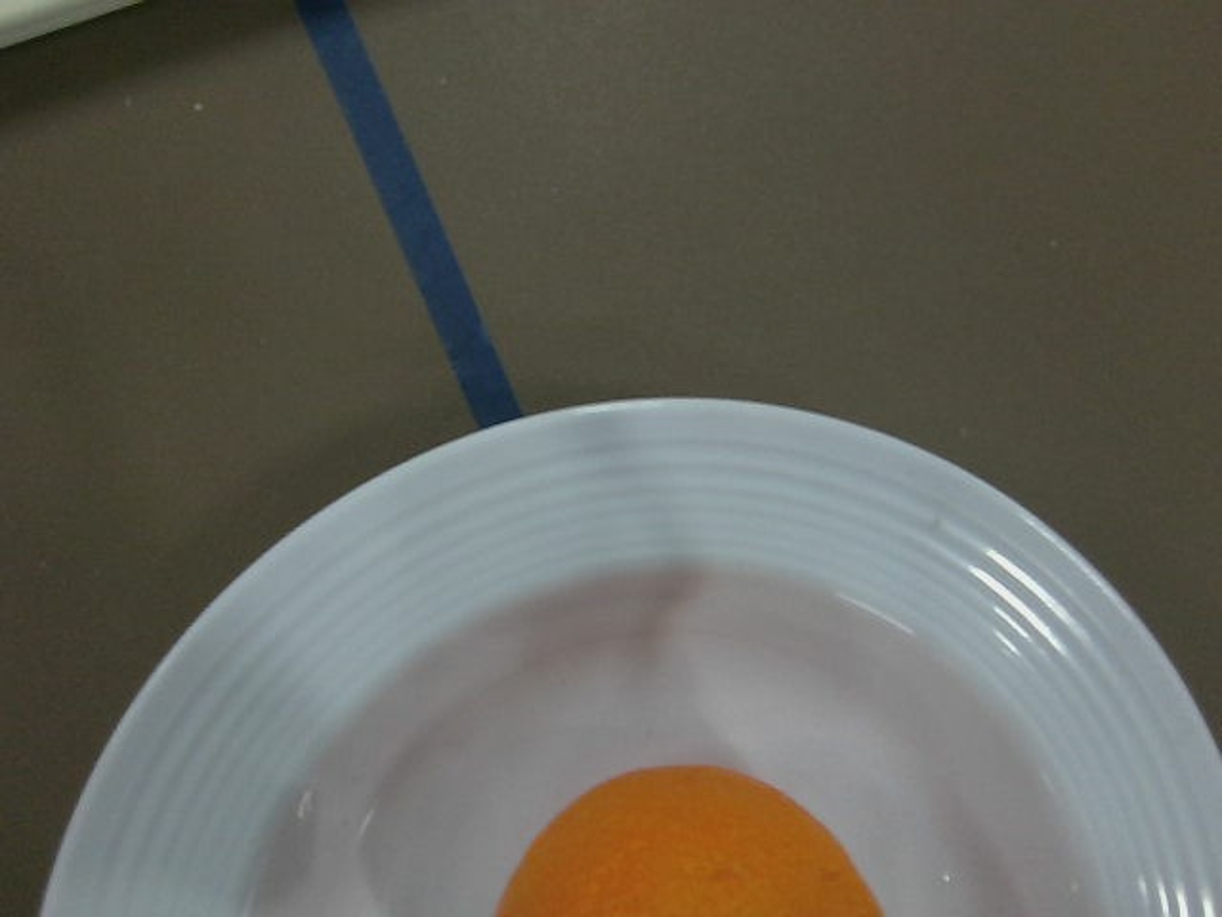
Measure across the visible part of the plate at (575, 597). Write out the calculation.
Real size ≈ 17.8 cm
Opposite edges: (167, 658), (1165, 658)
Apparent size = 1165 - 167 = 998 px
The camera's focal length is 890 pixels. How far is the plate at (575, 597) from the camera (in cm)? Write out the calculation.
Distance from the camera = focal length × real size / apparent size = 890 × 17.8 / 998 = 15.9 cm
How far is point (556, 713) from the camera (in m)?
0.176
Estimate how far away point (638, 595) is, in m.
0.168
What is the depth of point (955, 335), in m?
0.202
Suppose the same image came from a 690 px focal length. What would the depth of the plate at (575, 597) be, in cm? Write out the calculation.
Distance from the camera = focal length × real size / apparent size = 690 × 17.8 / 998 = 12.3 cm
